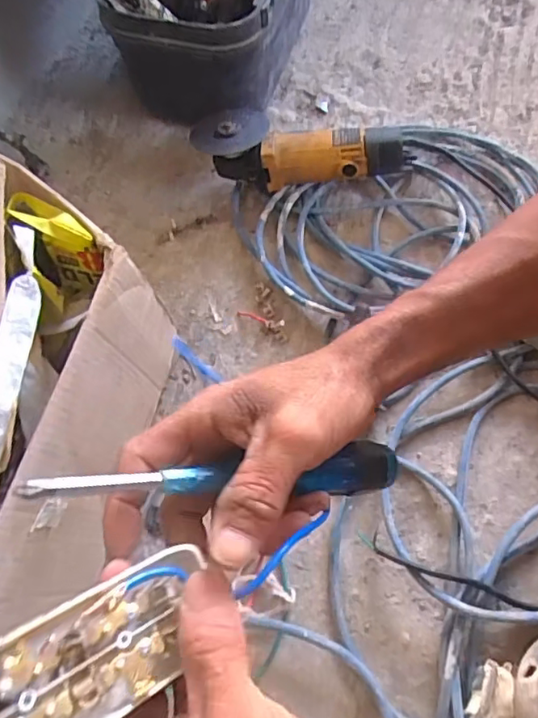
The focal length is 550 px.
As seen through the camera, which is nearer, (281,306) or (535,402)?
(535,402)

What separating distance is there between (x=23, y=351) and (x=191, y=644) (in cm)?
25.3

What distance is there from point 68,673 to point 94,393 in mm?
252

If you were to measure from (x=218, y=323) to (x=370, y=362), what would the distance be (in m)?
0.383

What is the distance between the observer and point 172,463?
26.5cm

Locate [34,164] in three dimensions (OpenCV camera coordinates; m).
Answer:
(-0.295, -0.247, 0.699)

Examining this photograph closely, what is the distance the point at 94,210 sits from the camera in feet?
2.309

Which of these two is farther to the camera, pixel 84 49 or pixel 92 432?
pixel 84 49

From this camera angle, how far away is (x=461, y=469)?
1.858 feet

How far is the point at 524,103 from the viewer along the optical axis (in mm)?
723

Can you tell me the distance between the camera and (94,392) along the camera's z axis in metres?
0.447

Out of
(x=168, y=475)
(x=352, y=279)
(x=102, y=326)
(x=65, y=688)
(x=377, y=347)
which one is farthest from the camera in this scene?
(x=352, y=279)

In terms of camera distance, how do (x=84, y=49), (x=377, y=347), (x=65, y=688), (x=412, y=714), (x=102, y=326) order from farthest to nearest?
(x=84, y=49) > (x=412, y=714) > (x=102, y=326) > (x=377, y=347) > (x=65, y=688)

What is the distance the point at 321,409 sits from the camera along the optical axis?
0.257 meters

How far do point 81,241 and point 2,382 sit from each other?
5.20 inches

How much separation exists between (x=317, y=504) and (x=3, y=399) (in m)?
0.218

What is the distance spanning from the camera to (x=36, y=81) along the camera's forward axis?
76.3 cm

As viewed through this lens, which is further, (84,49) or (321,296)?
(84,49)

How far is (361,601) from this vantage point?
1.767 feet

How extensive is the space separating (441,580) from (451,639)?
47 millimetres

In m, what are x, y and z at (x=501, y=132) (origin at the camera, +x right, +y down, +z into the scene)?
(0.322, -0.314, 0.709)

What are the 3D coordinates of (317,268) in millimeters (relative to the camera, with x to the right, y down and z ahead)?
(58, -109, 649)

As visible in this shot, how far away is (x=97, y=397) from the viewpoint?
455mm
